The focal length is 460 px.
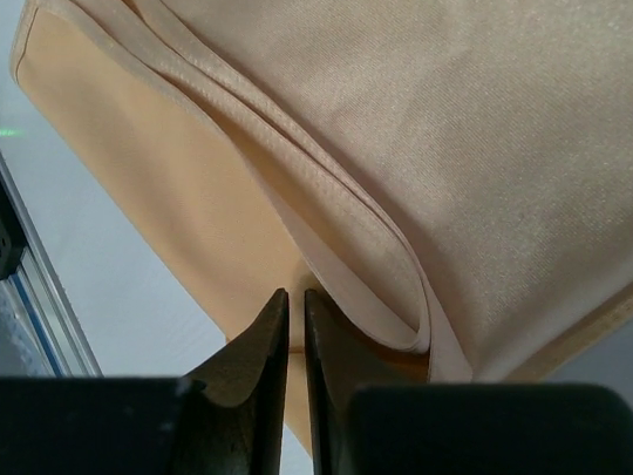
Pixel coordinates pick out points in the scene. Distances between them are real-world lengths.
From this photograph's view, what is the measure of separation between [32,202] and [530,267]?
0.306m

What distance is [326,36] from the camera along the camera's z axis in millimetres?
126

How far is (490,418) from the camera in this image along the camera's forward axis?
3.2cm

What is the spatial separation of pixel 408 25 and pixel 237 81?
0.195 feet

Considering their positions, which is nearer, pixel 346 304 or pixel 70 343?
pixel 346 304

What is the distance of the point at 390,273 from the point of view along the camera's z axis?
127 millimetres

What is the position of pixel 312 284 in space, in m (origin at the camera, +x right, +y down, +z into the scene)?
(-0.001, 0.015, 0.146)

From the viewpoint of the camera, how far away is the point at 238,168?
158 millimetres

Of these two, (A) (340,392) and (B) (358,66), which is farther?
(B) (358,66)

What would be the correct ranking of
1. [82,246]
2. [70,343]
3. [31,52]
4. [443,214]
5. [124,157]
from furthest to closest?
[70,343], [82,246], [31,52], [124,157], [443,214]

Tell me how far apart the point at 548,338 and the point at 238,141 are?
108 millimetres

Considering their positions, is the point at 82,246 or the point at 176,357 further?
the point at 82,246

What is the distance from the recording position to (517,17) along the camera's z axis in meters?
0.098

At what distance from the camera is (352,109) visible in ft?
0.415

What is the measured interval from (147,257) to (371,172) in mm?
135

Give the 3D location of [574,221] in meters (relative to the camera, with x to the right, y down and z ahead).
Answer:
(0.055, -0.004, 0.099)

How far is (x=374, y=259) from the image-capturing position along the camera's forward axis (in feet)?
0.424

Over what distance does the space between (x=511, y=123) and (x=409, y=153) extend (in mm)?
25

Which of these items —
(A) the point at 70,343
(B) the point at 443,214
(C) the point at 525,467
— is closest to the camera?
(C) the point at 525,467

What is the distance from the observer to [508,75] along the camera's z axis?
10.1 cm

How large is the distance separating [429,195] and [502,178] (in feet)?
0.059

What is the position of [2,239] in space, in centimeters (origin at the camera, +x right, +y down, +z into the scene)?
(-22.7, 0.2, 32.3)

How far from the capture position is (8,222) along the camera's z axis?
0.317 m
